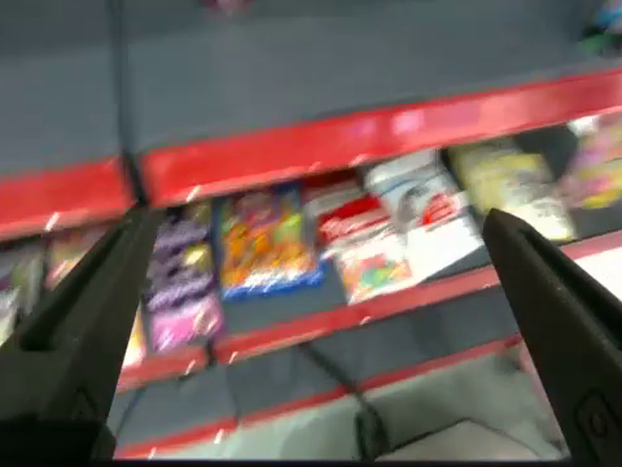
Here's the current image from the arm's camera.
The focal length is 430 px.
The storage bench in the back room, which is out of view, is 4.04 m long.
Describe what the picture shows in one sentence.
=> A blurry, tilted view shows colorful packaged bags on dark shelves with red front edges, with dark gripper fingers at both sides of the picture.
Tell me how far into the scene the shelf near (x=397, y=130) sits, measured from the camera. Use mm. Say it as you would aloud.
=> Three hundred forty millimetres
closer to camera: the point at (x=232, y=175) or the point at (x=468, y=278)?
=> The point at (x=232, y=175)
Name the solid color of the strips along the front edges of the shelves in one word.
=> Red
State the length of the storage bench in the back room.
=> The storage bench in the back room is 4.04 m long.
